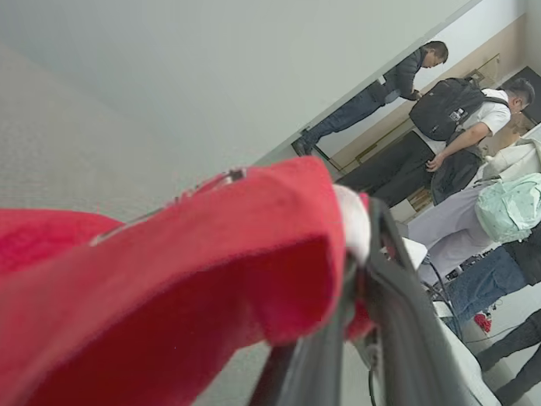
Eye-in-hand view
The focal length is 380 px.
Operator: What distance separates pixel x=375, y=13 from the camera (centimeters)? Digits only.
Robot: 81.9
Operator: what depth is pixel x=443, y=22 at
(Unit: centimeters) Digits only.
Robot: 87.4
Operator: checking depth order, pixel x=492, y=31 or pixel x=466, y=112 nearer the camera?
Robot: pixel x=466, y=112
